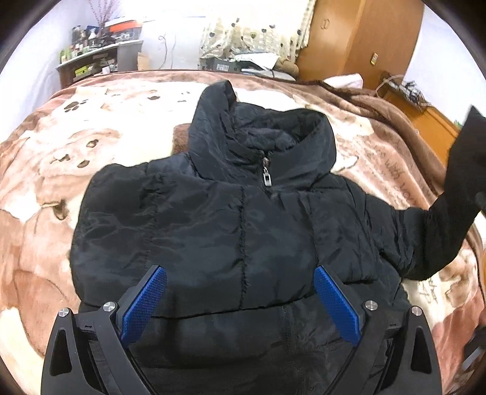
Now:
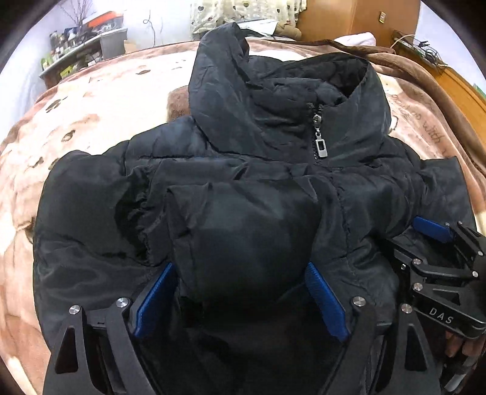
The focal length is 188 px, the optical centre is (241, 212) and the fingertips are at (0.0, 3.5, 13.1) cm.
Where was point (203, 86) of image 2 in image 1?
[197, 133]
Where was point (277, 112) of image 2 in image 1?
[240, 156]
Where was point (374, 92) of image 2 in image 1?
[322, 140]
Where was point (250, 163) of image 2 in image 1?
[218, 182]
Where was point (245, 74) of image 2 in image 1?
[225, 128]
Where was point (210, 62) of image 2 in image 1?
[204, 116]
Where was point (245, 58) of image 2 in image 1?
[230, 110]
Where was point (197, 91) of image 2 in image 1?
[193, 136]
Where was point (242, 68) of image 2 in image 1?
[224, 122]
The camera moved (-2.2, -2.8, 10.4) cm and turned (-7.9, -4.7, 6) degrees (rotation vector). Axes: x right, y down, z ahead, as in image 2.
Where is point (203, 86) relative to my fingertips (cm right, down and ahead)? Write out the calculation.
Match in image 1: (197, 133)
Lens distortion: too large to triangulate
Estimated depth ≈ 15.6 cm
Right of the camera ≈ -3.8 cm
Down from the camera ≈ -12.8 cm
Offset = (right, down, depth) - fingertips = (-3.8, -12.8, 15.6) - (0.0, 3.5, 13.1) = (-3.8, -16.3, 2.5) cm
Between the fingers? no
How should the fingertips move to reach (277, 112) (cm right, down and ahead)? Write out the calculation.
Match in image 1: (240, 156)
Lens distortion: too large to triangulate
Estimated depth ≈ 15.5 cm
Right of the camera ≈ 3.4 cm
Down from the camera ≈ -9.3 cm
Offset = (right, down, depth) - fingertips = (3.4, -9.3, 15.5) - (0.0, 3.5, 13.1) = (3.4, -12.8, 2.4) cm
Between the fingers? no
